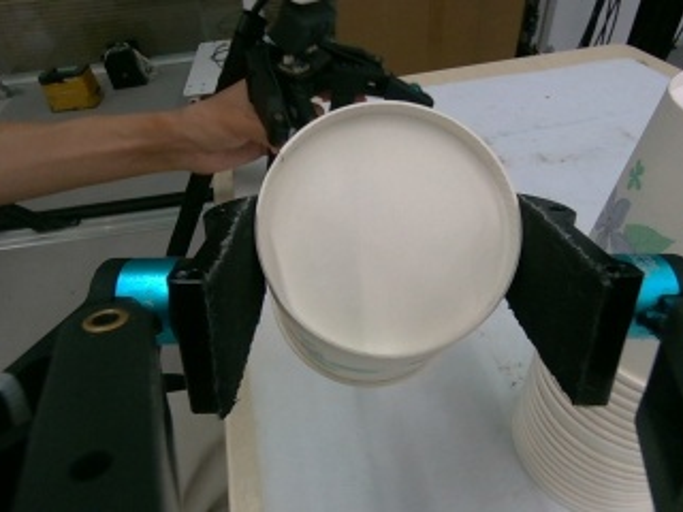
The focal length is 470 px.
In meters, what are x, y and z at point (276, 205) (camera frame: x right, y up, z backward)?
(-0.014, 0.011, -0.098)

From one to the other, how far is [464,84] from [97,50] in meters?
2.235

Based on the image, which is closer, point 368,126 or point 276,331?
point 368,126

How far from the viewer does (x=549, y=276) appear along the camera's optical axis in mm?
89

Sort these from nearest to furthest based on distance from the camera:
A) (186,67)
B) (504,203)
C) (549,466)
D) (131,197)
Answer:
(504,203)
(549,466)
(131,197)
(186,67)

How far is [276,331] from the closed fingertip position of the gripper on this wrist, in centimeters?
19.8

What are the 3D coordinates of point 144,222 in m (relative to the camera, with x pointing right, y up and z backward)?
(-0.594, 0.100, -1.401)

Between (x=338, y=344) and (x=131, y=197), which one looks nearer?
(x=338, y=344)

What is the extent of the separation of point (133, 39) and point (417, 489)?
251.0 cm

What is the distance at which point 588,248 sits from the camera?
0.267 feet

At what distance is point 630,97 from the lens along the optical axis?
497mm

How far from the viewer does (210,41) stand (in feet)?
7.602

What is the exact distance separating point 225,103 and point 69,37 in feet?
7.584

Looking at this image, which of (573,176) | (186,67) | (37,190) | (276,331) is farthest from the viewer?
(186,67)

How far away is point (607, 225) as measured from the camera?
14.1 cm

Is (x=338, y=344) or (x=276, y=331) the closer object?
(x=338, y=344)

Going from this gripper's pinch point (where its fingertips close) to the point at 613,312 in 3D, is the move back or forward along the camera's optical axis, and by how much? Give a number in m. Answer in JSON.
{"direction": "back", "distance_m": 0.039}

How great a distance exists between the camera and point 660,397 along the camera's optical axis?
0.229 ft

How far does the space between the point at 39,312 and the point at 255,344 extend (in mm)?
1116

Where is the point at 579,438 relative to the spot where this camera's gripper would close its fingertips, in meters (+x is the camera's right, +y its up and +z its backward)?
(0.083, -0.065, -0.066)

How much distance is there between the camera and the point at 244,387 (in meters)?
0.270

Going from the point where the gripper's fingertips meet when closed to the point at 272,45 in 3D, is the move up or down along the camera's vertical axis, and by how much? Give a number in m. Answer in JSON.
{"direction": "up", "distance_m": 0.153}

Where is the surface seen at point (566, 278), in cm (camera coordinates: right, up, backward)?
(4.1, -0.4, -8.3)

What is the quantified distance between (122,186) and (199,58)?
972 mm

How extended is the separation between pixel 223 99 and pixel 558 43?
2010mm

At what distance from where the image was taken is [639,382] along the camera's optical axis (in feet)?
0.464

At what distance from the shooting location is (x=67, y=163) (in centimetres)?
35.2
